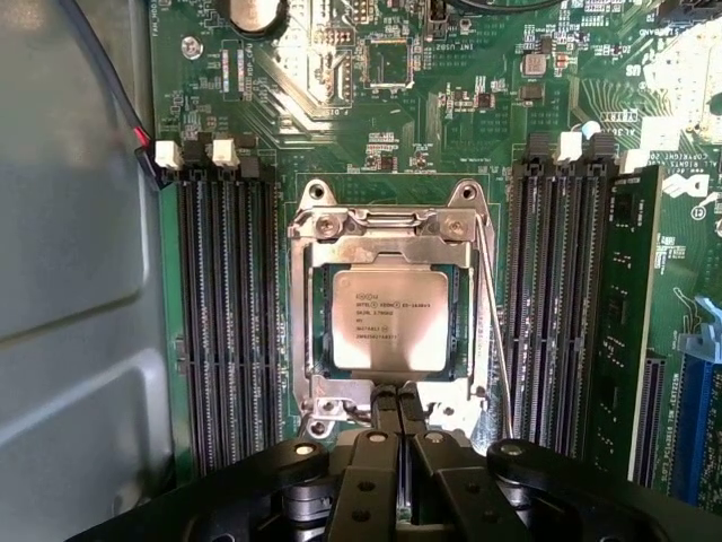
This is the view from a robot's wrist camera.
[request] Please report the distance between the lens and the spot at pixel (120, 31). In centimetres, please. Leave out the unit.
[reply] 14.9
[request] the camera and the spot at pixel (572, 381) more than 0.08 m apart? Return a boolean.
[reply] True
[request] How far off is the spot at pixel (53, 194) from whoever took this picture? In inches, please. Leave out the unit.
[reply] 4.8
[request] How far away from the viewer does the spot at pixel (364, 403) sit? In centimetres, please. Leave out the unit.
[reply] 16.9
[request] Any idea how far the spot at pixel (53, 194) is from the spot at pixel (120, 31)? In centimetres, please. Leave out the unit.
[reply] 6.6
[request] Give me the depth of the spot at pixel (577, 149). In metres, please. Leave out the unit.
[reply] 0.140
